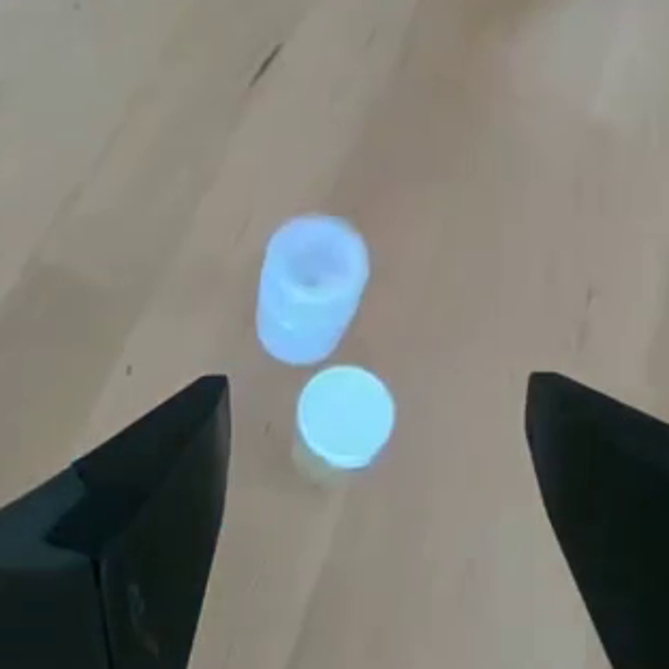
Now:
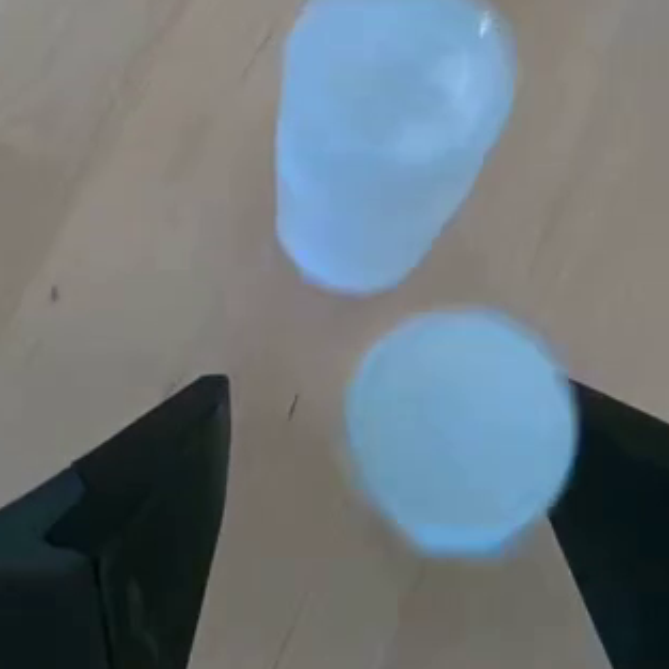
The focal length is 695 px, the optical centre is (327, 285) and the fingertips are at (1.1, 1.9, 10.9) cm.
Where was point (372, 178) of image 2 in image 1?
[305, 308]
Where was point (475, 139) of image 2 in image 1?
[350, 291]
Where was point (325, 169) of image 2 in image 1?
[285, 304]
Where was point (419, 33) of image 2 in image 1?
[324, 246]
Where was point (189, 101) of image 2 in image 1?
[203, 255]
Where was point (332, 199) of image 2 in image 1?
[288, 317]
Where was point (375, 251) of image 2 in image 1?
[308, 340]
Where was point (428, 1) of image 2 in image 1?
[327, 231]
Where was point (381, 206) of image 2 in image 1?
[309, 319]
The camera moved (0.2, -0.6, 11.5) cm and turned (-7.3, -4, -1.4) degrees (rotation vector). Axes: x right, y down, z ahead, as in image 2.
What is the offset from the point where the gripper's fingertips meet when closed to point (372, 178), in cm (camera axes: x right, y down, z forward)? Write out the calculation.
Same point in image 1: (305, 308)
Lens distortion: too large to triangulate
Depth by eye ≈ 9.1 cm
Right of the camera = (x - centre x) × depth / focal length = (372 - 327) × 9.1 / 695 = 0.6 cm
Down from the camera = (y - centre y) × depth / focal length = (178 - 285) × 9.1 / 695 = -1.4 cm
From the fingertips = (right, down, depth) - fingertips = (0.6, -1.4, 9.1) - (1.1, 1.9, 10.9) = (-0.5, -3.3, -1.8) cm
Would the fingertips close on that exact spot? no
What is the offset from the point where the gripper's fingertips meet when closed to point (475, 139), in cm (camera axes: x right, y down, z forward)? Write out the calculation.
Same point in image 1: (350, 291)
Lens distortion: small
Corrected for the turn = (350, 291) rotated by (7.3, 4, 1.4) degrees = (400, 203)
Parallax in x = 400 - 475 = -75 px
Pixels from centre = 400 - 327 = 73 px
Depth = (focal length × move right - pixels from centre × move ahead) / parallax = (695 × 0.2 - 73 × 11.5) / (-75) = (139 - 839.5) / (-75) = -700.5 / (-75) = 9.3 cm
Right of the camera = (x - centre x) × depth / focal length = (475 - 327) × 9.3 / 695 = 2.0 cm
Down from the camera = (y - centre y) × depth / focal length = (139 - 285) × 9.3 / 695 = -2.0 cm
From the fingertips = (right, down, depth) - fingertips = (2.0, -2.0, 9.3) - (1.1, 1.9, 10.9) = (0.9, -3.9, -1.6) cm
Would the fingertips close on that exact spot? no
